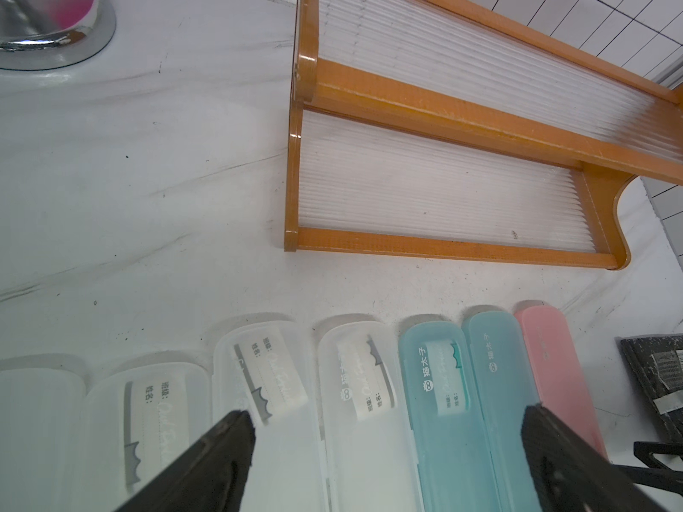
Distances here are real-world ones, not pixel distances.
pixel x=203, y=293 / pixel x=634, y=165 distance:
40.4 cm
camera depth of pixel x=391, y=70:
20.3 cm
more remote of pixel x=669, y=316 and pixel x=634, y=165:
pixel x=669, y=316
3D dist pixel x=391, y=70 to pixel x=152, y=125:
23.9 cm
distance from camera to pixel x=152, y=125:
30.3 cm
pixel x=166, y=363 range from camera:
24.2 cm
lens-to-pixel x=247, y=421 distance:
9.4 cm
